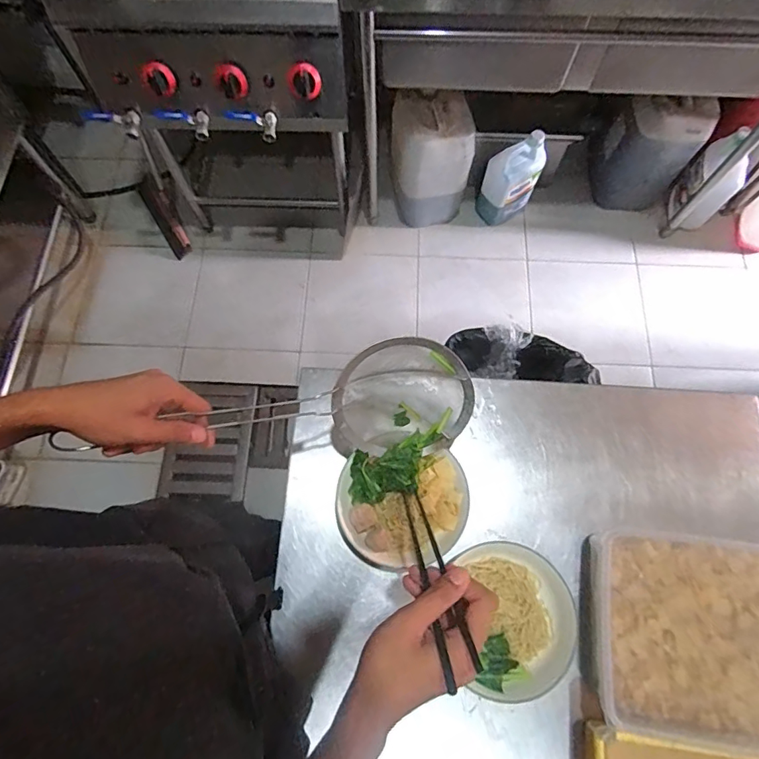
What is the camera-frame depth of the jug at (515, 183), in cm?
163.6
